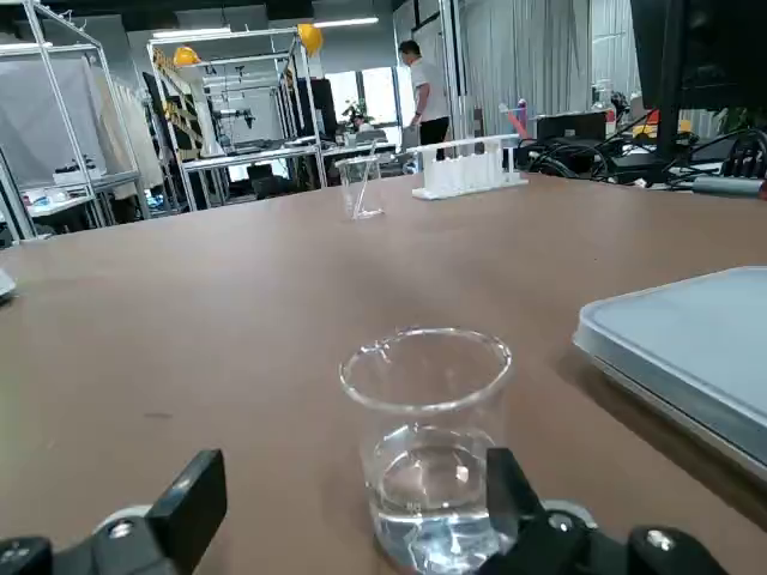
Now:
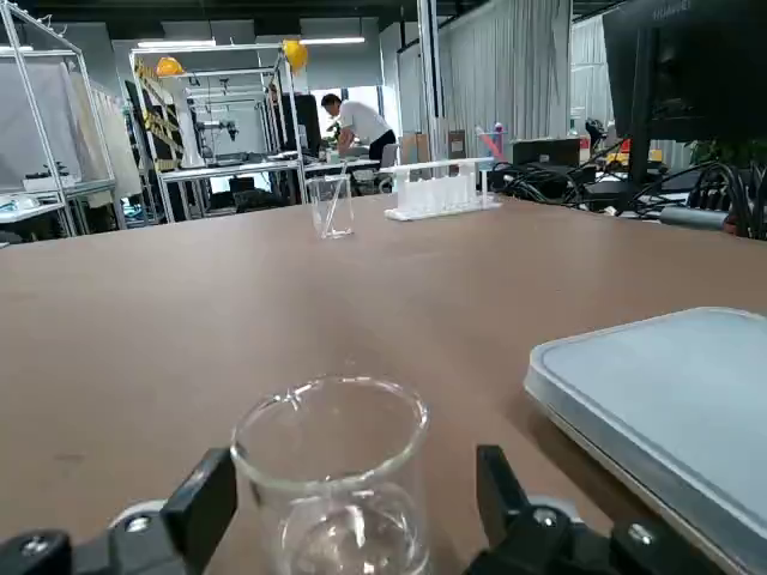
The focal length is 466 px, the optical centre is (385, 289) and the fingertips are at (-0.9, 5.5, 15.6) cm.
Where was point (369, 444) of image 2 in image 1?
[452, 382]
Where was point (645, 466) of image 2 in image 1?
[706, 407]
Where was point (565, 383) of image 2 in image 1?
[617, 336]
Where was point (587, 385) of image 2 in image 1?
[640, 336]
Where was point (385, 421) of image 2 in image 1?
[465, 364]
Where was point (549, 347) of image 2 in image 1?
[599, 305]
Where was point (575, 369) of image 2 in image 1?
[626, 323]
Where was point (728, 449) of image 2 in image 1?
out of view
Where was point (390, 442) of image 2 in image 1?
[470, 382]
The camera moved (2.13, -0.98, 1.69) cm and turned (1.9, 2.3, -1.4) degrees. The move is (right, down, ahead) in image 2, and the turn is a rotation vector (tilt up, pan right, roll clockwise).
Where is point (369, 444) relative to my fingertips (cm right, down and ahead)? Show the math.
In image 1: (452, 382)
Lens distortion: small
Corrected for the turn = (452, 382) rotated by (-1.9, -2.3, 1.4) degrees = (431, 399)
Parallax in x = 431 - 369 = 62 px
Pixels from centre = 431 - 385 = 46 px
Depth = (focal length * move right - pixels from centre * move ahead) / parallax = (466 * 2.13 - 46 * 1.69) / 62 = (992.58 - 77.74) / 62 = 914.84 / 62 = 14.8 cm
Right of the camera = (x - centre x) * depth / focal length = (369 - 385) * 14.8 / 466 = -0.5 cm
Down from the camera = (y - centre y) * depth / focal length = (444 - 289) * 14.8 / 466 = 4.9 cm
Offset = (right, down, depth) - fingertips = (-0.5, 4.9, 14.8) - (-0.9, 5.5, 15.6) = (0.4, -0.6, -0.8) cm
Between the fingers? yes
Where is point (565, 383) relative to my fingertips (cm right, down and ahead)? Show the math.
In image 1: (617, 336)
Lens distortion: small
Corrected for the turn = (617, 336) rotated by (-1.9, -2.3, 1.4) degrees = (594, 356)
Parallax in x = 594 - 565 = 29 px
Pixels from centre = 594 - 385 = 209 px
Depth = (focal length * move right - pixels from centre * move ahead) / parallax = (466 * 2.13 - 209 * 1.69) / 29 = (992.58 - 353.21) / 29 = 639.37 / 29 = 22.0 cm
Right of the camera = (x - centre x) * depth / focal length = (565 - 385) * 22.0 / 466 = 8.5 cm
Down from the camera = (y - centre y) * depth / focal length = (383 - 289) * 22.0 / 466 = 4.4 cm
Offset = (right, down, depth) - fingertips = (8.5, 4.4, 22.0) - (-0.9, 5.5, 15.6) = (9.4, -1.1, 6.4) cm
Between the fingers? no
